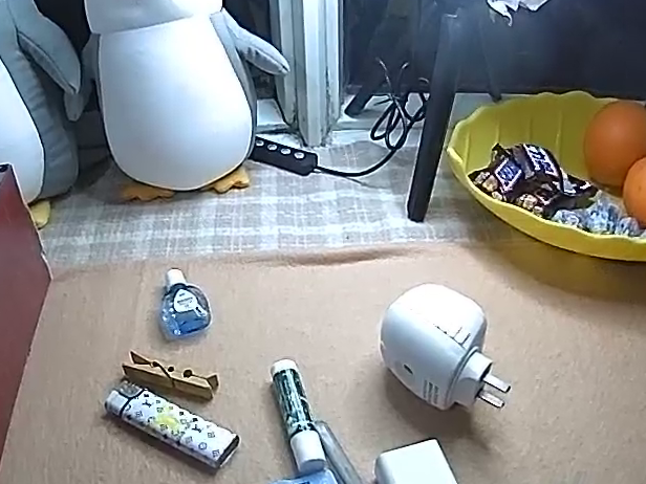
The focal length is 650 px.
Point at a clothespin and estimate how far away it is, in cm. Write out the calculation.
Location: (171, 377)
Edge pixels: (122, 365), (216, 392)
Apparent span = √((216 − 122)² + (392 − 365)²) = 98 px
True span ≈ 6.1 cm
Distance from the camera = focal length × true span ÷ apparent span = 650 × 6.1 ÷ 98 = 40.5 cm
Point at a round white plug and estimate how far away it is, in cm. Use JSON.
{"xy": [433, 346], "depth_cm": 33.7}
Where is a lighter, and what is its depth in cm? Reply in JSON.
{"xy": [171, 427], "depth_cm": 35.6}
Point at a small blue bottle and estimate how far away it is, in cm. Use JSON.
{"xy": [181, 304], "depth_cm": 41.5}
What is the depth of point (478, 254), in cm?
45.7
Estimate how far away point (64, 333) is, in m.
0.427
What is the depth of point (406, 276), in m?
0.446
